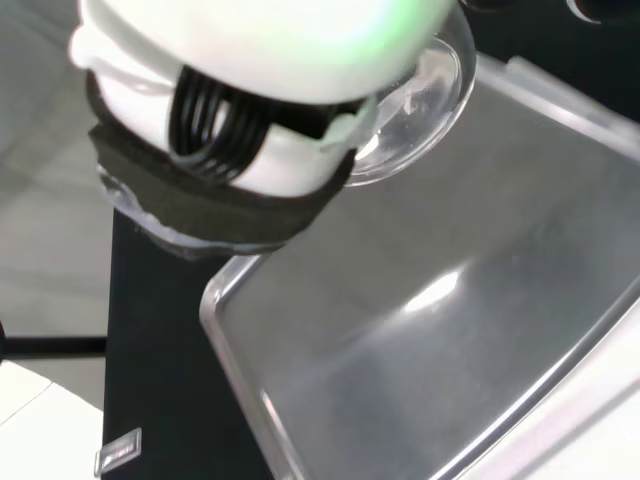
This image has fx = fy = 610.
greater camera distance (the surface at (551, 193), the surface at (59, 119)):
surface at (59, 119)
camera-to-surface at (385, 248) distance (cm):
27.4
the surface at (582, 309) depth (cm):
20.8
